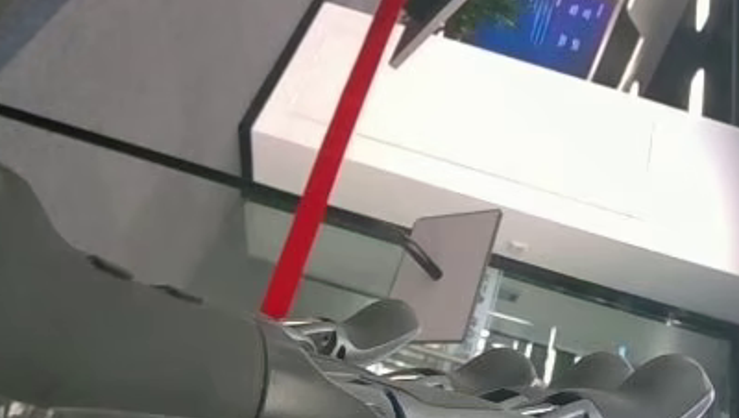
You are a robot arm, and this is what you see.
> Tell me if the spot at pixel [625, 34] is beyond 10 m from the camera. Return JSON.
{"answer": false}
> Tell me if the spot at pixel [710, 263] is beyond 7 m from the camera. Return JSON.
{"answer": false}
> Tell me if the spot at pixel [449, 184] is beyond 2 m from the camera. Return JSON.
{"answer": true}
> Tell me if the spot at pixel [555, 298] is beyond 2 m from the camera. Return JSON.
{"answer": true}
